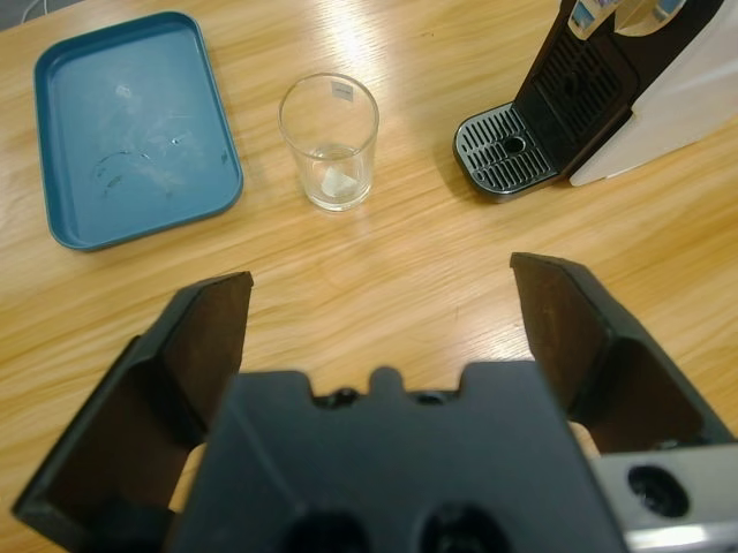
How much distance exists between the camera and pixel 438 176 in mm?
331

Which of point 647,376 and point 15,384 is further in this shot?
point 15,384

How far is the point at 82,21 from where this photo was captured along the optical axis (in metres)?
0.352

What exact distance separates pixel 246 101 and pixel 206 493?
384 millimetres

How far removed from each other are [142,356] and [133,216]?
30.1 cm

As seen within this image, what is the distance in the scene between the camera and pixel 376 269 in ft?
1.010

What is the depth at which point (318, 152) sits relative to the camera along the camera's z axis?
0.327 m

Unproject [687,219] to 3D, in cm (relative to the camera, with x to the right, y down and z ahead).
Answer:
(30.7, -7.8, 33.3)

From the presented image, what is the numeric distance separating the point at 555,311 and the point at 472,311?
0.693ft

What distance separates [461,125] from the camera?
0.314 m

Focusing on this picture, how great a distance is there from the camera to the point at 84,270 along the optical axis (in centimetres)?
29.5

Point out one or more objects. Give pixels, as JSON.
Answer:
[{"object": "empty glass", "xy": [331, 141]}]

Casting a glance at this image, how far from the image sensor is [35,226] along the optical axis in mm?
301

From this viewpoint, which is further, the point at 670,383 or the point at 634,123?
the point at 634,123

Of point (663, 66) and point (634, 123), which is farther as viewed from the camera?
point (634, 123)

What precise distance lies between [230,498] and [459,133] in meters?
0.336

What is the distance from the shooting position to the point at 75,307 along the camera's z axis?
11.34 inches

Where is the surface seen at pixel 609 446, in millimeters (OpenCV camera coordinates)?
(54, 35, 80)
